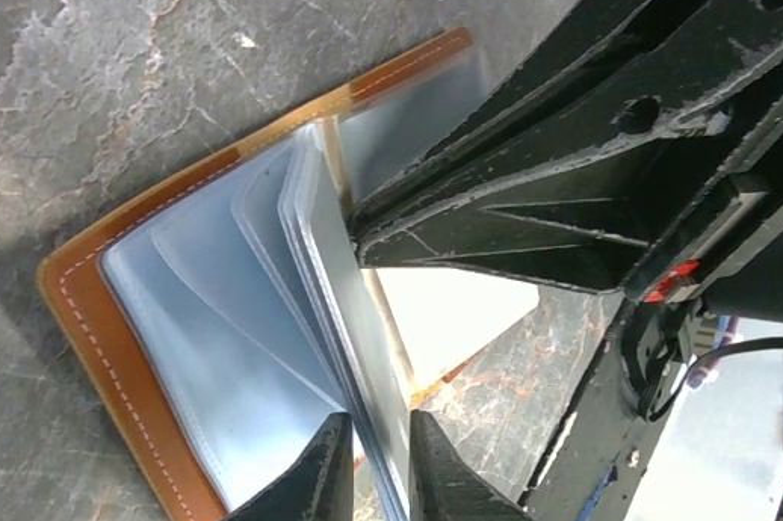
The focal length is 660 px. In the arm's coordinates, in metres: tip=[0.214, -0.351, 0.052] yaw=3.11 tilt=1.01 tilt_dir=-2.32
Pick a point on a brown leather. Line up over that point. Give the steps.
Brown leather: at (73, 287)
Spot straight below the gripper: (289, 398)
Offset right in the picture: about -0.050 m
Offset up in the picture: about 0.032 m
Picture right, in the arm's axes = (cos(yaw), sin(yaw)) = (cos(3.11), sin(3.11)) = (-1.000, 0.032)
Picture up, in the arm's axes = (-sin(yaw), cos(yaw)) = (-0.032, -1.000)
Move = offset right * picture right + offset up * picture up = -0.050 * (-1.000, 0.032) + 0.032 * (-0.032, -1.000) = (0.049, -0.034) m
Goal = tip + move = (0.214, -0.351) + (0.049, -0.034) = (0.263, -0.385) m
Length of the move = sqrt(0.049^2 + (-0.034)^2) = 0.060 m
Already lined up (within 0.02 m)? 0.060 >= 0.02, so no
